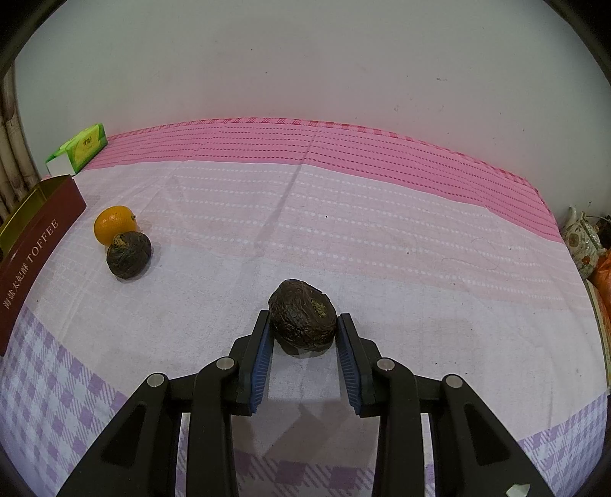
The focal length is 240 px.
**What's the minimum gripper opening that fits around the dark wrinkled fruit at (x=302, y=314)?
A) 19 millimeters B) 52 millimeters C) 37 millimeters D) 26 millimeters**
C

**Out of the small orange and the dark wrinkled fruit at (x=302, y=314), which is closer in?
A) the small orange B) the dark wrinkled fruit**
B

